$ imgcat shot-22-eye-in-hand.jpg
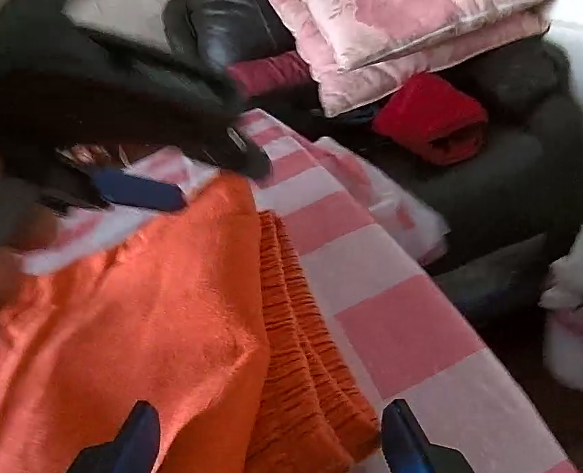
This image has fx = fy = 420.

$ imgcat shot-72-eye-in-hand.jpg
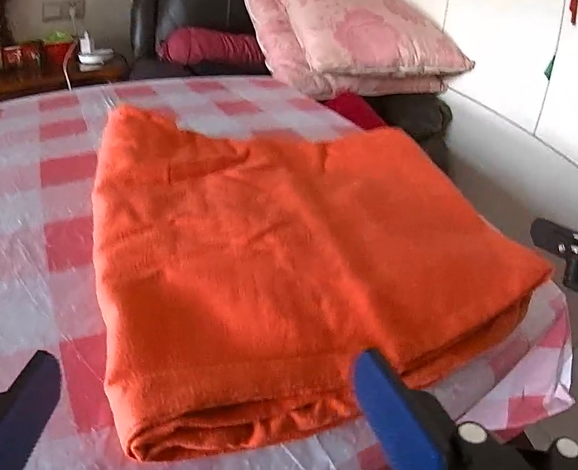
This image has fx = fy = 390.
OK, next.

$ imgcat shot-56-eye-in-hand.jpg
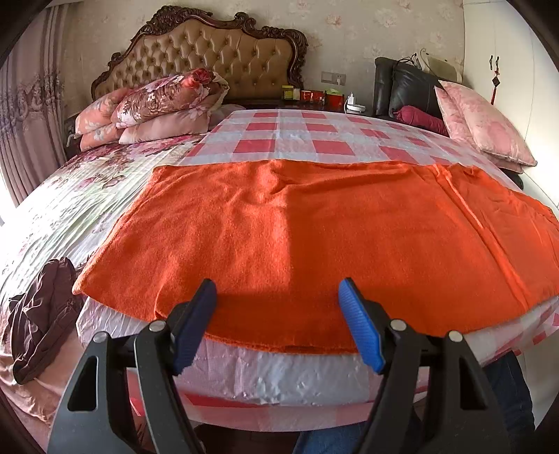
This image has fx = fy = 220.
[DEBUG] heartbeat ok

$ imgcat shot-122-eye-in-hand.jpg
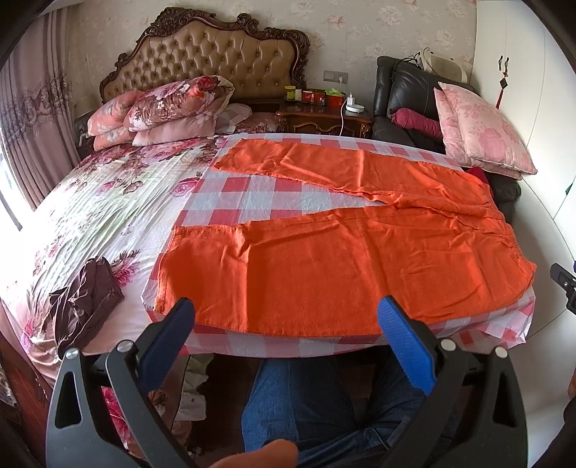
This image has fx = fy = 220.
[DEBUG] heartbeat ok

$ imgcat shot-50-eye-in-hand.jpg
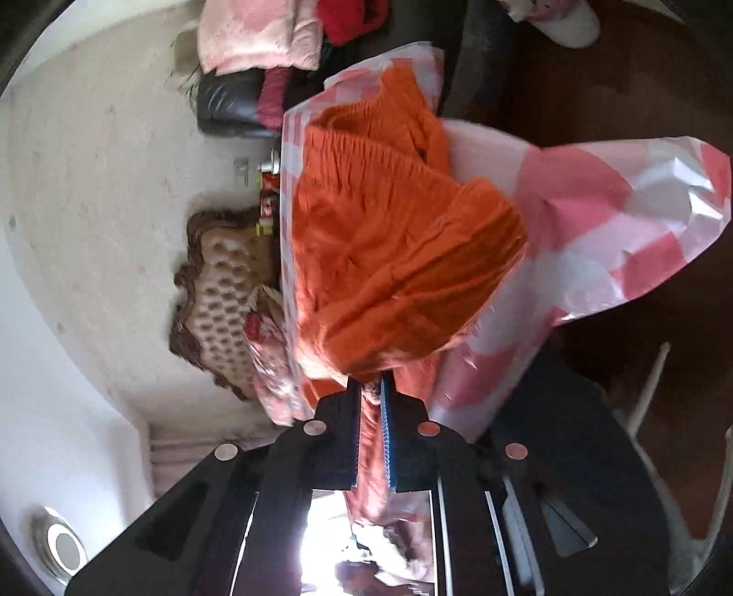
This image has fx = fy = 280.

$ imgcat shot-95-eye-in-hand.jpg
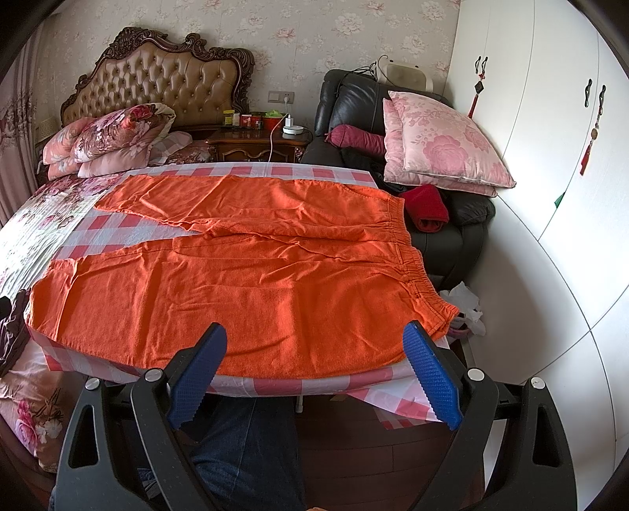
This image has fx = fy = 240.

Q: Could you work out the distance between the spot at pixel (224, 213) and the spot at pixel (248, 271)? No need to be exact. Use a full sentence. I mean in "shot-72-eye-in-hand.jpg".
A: Between the spot at pixel (224, 213) and the spot at pixel (248, 271), the distance is 5cm.
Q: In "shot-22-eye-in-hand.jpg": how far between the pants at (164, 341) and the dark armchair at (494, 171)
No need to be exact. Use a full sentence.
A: The segment joining the pants at (164, 341) and the dark armchair at (494, 171) has a length of 71cm.
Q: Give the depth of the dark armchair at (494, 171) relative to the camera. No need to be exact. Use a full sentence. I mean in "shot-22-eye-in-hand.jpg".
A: The dark armchair at (494, 171) appears at a camera distance of 71cm.
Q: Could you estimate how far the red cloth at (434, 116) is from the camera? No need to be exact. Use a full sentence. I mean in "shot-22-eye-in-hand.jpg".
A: In camera coordinates, the red cloth at (434, 116) has a depth of 71cm.
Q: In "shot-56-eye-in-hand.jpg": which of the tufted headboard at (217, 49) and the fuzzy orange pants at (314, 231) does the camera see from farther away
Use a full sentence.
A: Of the tufted headboard at (217, 49) and the fuzzy orange pants at (314, 231), the more distant from the viewpoint is the tufted headboard.
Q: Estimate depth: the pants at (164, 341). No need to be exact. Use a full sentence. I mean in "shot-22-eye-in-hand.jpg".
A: The distance between the lens and the pants at (164, 341) is 17cm.
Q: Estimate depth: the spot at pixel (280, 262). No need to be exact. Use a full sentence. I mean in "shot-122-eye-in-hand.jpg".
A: The range from the camera to the spot at pixel (280, 262) is 32cm.
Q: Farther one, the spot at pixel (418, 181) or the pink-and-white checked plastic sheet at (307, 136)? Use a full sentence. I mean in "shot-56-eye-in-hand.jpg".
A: Of the spot at pixel (418, 181) and the pink-and-white checked plastic sheet at (307, 136), the more distant from the viewpoint is the pink-and-white checked plastic sheet at (307, 136).
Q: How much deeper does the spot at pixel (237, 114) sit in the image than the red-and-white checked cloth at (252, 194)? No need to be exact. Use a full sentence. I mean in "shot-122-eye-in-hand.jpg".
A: The extra depth of the spot at pixel (237, 114) over the red-and-white checked cloth at (252, 194) is 93cm.
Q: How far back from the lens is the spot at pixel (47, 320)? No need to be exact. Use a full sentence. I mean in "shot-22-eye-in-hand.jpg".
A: The spot at pixel (47, 320) appears at a camera distance of 23cm.
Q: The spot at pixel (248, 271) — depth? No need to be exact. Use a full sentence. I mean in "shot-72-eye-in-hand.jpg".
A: The camera's distance to the spot at pixel (248, 271) comes out to 21cm.
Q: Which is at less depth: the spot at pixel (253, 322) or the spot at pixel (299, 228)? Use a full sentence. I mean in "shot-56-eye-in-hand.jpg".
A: Out of the spot at pixel (253, 322) and the spot at pixel (299, 228), closest to the camera is the spot at pixel (253, 322).
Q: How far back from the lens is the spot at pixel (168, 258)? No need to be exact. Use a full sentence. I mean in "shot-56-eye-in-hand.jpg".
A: The spot at pixel (168, 258) appears at a camera distance of 14cm.
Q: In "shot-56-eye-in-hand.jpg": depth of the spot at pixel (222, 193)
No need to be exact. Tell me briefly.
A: The spot at pixel (222, 193) sits 19cm from the camera.
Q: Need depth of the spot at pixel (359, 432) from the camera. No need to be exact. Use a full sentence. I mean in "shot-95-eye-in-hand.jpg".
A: The camera's distance to the spot at pixel (359, 432) comes out to 75cm.
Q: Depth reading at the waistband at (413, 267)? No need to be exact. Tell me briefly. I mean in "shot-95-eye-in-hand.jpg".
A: Measured from the camera, the waistband at (413, 267) is 34cm away.
